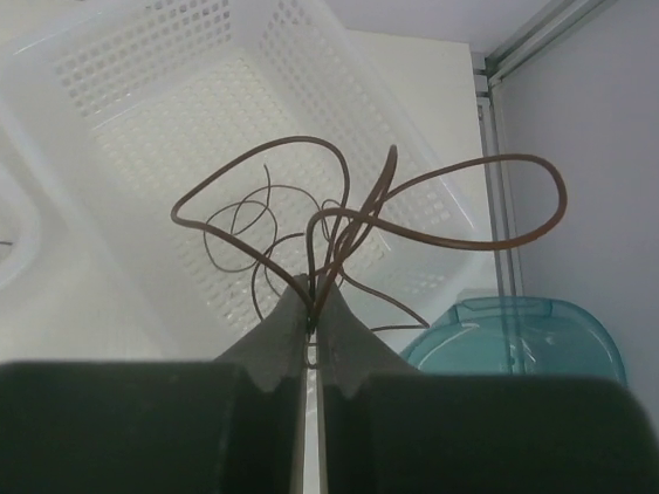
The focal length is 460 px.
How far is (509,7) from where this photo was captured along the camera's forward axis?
1.818 feet

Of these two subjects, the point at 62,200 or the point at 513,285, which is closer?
the point at 62,200

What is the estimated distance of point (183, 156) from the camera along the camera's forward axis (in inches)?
18.68

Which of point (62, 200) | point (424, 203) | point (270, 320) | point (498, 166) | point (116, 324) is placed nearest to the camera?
point (270, 320)

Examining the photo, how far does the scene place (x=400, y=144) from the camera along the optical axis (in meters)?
0.457

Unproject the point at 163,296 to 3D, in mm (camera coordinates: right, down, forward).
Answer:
(-159, 47, 440)

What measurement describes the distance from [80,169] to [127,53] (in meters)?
0.117

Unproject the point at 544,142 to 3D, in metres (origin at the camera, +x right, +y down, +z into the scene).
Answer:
(0.268, -0.131, 0.573)

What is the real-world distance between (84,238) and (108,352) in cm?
14.4

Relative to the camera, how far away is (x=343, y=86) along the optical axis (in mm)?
468

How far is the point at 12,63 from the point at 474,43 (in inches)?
21.37

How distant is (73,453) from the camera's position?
3.1 cm

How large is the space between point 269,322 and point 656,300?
480mm

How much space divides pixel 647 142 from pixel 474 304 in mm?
233

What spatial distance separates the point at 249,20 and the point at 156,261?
0.269 meters

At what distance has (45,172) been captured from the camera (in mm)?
323

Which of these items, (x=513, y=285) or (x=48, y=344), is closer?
(x=48, y=344)

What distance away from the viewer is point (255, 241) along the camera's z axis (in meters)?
0.480

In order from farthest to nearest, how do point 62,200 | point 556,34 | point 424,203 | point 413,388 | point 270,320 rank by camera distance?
point 556,34, point 424,203, point 62,200, point 270,320, point 413,388

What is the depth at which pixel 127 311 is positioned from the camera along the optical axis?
0.429 metres

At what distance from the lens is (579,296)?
1.746 ft

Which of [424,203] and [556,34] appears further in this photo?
[556,34]

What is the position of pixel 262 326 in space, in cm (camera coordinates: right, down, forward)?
(-1.5, 1.7, 10.3)
